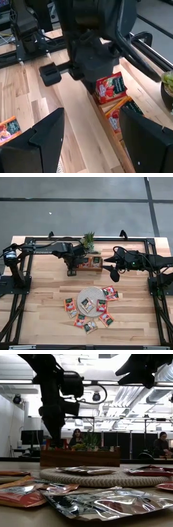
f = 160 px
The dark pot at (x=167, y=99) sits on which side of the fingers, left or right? Right
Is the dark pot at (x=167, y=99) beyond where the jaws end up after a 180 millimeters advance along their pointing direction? Yes
